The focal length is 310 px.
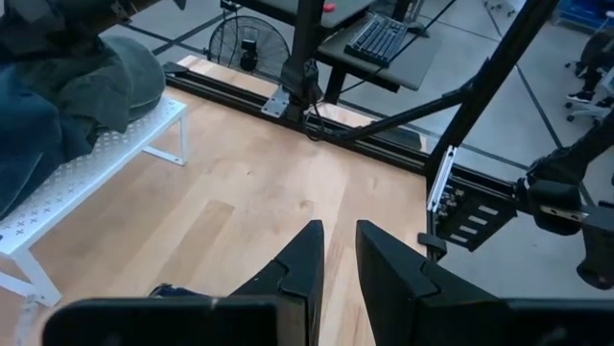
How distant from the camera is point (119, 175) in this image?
578 millimetres

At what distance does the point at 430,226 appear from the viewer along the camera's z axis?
0.66 m

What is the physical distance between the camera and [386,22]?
1.31 metres

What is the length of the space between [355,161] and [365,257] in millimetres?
674

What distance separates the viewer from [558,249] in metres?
1.97

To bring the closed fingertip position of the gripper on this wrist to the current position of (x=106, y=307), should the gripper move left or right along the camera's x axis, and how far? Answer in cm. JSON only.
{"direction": "left", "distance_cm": 3.4}

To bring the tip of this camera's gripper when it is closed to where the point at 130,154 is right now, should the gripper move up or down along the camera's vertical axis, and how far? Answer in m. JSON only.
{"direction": "up", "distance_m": 0.050}

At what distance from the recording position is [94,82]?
0.39m

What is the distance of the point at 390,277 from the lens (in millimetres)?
72

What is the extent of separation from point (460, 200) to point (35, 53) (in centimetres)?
84.2

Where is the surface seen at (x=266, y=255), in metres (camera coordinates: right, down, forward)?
(-0.073, 0.134, 0.528)

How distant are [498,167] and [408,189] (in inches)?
89.82

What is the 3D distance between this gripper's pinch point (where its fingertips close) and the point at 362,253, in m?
0.02

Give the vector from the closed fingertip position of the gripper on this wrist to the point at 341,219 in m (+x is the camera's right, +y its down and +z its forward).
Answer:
(0.053, 0.067, 0.509)

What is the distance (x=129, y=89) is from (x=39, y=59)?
11.6cm

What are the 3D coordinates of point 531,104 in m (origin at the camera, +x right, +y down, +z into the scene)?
(2.708, -0.872, 3.741)

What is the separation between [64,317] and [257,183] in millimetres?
607

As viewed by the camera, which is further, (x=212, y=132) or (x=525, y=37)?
(x=212, y=132)

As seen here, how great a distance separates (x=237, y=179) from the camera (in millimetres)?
635

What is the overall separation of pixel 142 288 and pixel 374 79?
88.6 centimetres

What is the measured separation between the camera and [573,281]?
5.897 feet

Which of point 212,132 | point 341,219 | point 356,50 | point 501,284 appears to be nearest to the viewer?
point 341,219

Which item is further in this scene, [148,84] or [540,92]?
[540,92]

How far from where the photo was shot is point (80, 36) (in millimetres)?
327

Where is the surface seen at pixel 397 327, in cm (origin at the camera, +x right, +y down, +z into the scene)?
(2.0, 3.4, 6.9)

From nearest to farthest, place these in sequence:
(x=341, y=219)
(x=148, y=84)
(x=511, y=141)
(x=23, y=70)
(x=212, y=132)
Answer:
(x=23, y=70), (x=148, y=84), (x=341, y=219), (x=212, y=132), (x=511, y=141)

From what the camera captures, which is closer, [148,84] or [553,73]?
[148,84]
